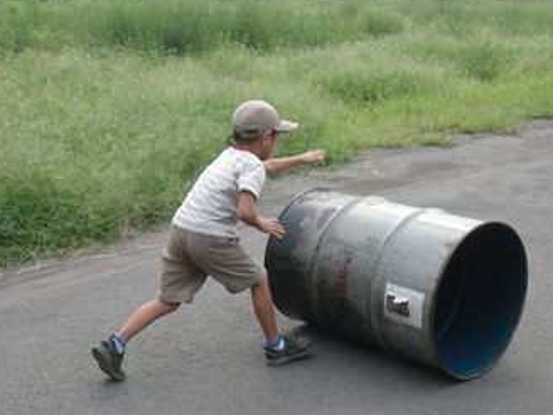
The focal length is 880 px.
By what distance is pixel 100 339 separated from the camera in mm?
4413

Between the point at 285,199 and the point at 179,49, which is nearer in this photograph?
the point at 285,199

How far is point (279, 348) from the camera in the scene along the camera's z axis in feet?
13.2

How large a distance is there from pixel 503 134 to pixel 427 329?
7.02 m

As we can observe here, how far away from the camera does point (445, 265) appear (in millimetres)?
3684

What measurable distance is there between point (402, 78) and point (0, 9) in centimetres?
893

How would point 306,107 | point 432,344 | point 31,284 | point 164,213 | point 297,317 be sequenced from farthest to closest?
point 306,107
point 164,213
point 31,284
point 297,317
point 432,344

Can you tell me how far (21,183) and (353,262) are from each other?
307cm

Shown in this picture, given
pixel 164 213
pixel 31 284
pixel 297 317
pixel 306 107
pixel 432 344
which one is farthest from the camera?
pixel 306 107

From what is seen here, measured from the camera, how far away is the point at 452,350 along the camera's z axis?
426 cm

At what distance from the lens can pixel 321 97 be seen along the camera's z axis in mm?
11018

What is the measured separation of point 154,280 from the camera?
17.3ft

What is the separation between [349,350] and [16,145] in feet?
11.8

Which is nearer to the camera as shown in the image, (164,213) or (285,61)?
(164,213)

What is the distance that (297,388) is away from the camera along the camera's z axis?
3.82 m

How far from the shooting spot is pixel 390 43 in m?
16.3

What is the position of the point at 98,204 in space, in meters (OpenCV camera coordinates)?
(-1.24, -0.02, 6.26)

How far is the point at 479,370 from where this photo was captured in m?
3.92

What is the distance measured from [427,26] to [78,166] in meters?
15.4

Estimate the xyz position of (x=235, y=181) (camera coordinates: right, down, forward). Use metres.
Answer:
(-0.18, -0.11, 3.89)

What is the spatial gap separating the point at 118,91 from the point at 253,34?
6.82 m

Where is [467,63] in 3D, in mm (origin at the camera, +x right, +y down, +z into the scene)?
(3144, -2363, 14362)
